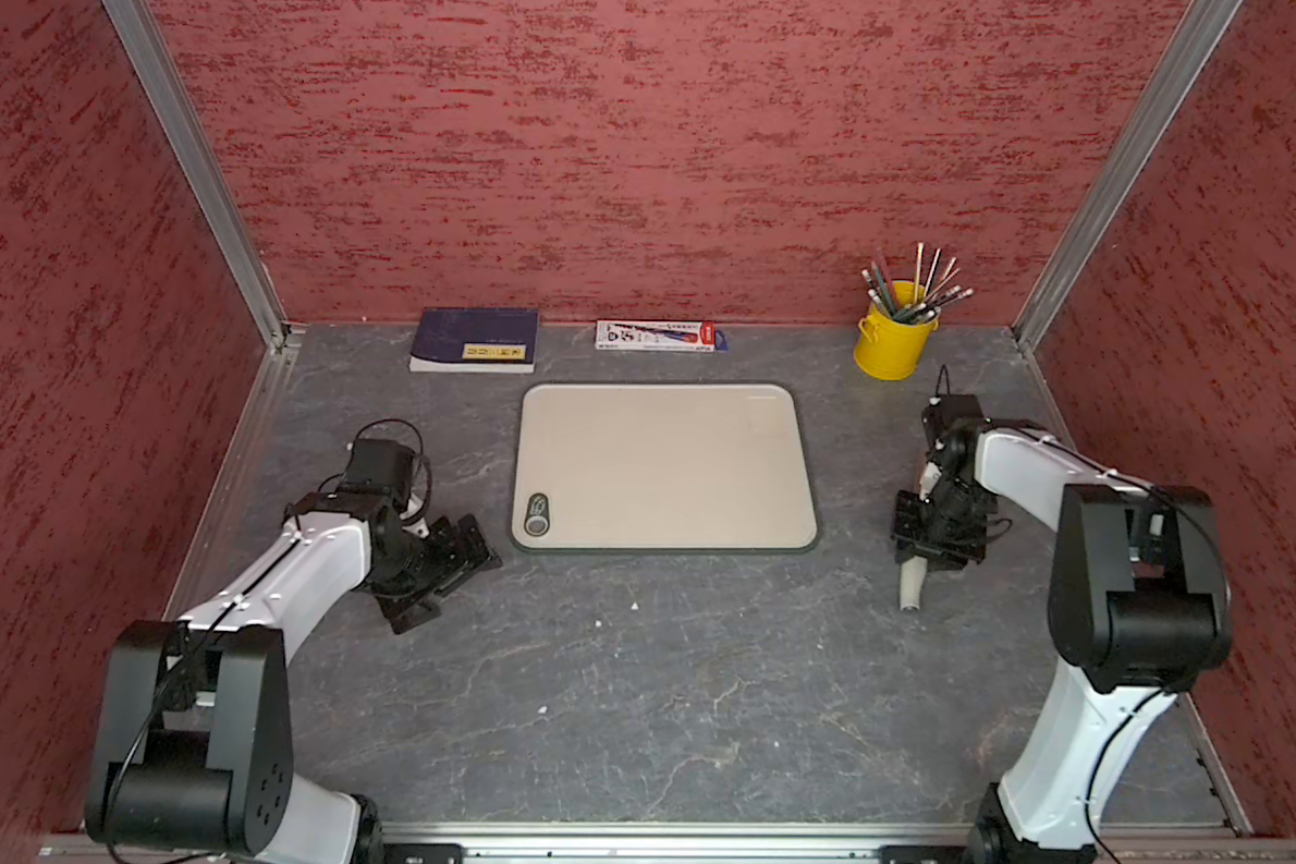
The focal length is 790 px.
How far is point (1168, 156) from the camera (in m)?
0.967
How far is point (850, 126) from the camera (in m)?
1.001
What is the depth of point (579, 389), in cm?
115.3
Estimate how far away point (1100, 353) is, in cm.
110.6
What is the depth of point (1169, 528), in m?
0.571
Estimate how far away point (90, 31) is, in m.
0.836
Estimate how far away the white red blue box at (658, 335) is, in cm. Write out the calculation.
Edge pixels: (590, 335), (726, 335)
Actual size ≈ 21.1 cm
Apparent size = 726 - 590 = 136 px
Depth = focal length × actual size / apparent size = 790 × 21.1 / 136 = 122.6 cm
